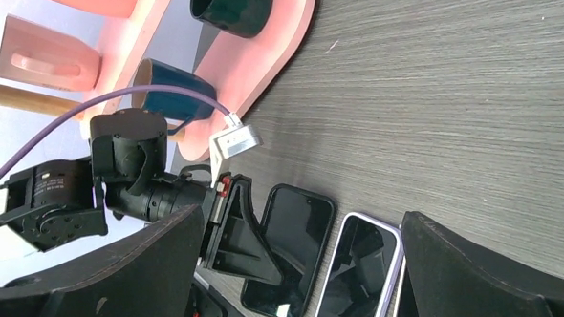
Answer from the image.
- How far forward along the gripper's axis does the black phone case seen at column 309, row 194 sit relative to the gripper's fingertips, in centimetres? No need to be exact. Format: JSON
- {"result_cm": 18}
